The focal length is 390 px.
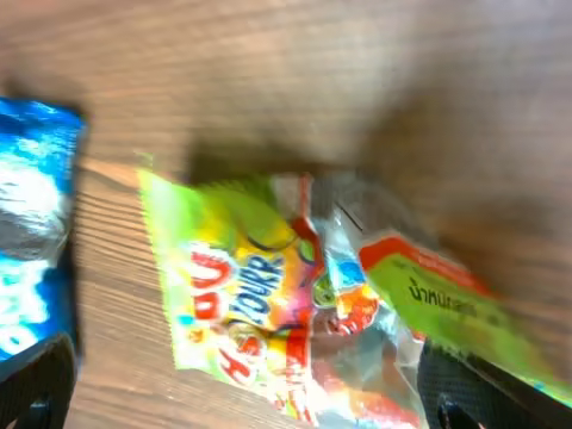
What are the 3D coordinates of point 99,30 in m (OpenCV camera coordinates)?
(-0.083, -0.082, 0.162)

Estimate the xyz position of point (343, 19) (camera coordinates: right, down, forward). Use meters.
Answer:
(0.020, -0.068, 0.136)

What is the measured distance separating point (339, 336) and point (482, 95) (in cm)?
9.6

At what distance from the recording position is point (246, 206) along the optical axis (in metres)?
0.14

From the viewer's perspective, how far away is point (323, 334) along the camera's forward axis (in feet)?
0.48

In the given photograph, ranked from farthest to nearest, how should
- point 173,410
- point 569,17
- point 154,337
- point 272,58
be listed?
point 173,410 → point 154,337 → point 272,58 → point 569,17

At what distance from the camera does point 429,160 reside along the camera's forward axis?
14.7cm

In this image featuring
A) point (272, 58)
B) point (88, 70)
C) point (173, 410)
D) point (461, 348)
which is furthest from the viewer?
point (173, 410)

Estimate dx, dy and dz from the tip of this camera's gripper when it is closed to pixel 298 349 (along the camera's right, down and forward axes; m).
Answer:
(0.015, 0.017, 0.053)

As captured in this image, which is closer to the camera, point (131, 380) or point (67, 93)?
point (67, 93)

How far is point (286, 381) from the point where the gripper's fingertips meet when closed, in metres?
0.07

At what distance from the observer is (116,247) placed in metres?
0.21

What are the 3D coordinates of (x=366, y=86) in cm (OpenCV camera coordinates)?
(2.9, -4.6, 14.3)

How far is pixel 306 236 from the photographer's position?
0.14 m

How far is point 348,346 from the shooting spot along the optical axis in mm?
146

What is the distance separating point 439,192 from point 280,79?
74 mm

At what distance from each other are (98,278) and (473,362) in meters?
0.21

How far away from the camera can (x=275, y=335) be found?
148mm

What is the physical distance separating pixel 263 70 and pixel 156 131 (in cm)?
6.0

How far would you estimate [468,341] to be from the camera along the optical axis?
0.10 meters

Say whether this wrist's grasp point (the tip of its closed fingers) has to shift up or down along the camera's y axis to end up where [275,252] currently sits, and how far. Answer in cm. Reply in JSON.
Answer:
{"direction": "up", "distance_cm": 2.1}

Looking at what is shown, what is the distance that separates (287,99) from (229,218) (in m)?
0.05

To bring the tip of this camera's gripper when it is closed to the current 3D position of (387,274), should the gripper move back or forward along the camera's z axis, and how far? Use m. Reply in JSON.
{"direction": "forward", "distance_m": 0.020}

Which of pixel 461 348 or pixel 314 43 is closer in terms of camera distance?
pixel 461 348

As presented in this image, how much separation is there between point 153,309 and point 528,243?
189 millimetres

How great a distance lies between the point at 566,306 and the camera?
0.511 feet

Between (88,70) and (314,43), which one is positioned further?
(88,70)
